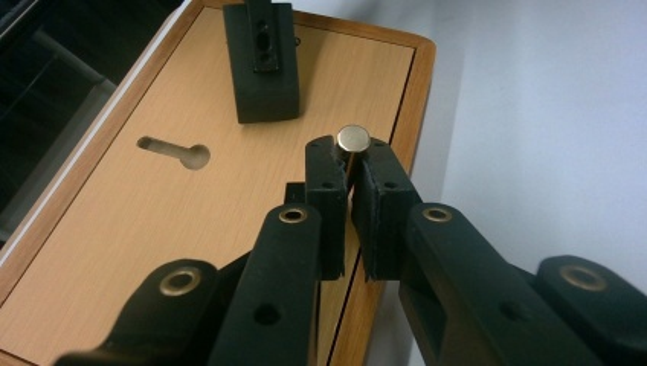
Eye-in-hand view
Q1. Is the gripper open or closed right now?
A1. It's nearly closed, with the fingertips pinched around a small object.

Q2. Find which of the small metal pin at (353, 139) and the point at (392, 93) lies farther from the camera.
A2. The point at (392, 93)

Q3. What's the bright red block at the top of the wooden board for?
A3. That block is black, not red; its purpose isn't clear.

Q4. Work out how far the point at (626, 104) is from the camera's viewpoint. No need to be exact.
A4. 114mm

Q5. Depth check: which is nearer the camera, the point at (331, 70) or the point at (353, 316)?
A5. The point at (353, 316)

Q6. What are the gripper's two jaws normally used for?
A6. Grasping and holding objects

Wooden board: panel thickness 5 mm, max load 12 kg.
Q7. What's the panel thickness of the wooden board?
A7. The wooden board's panel thickness is 5 mm.

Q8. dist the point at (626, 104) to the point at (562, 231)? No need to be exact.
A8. 53mm

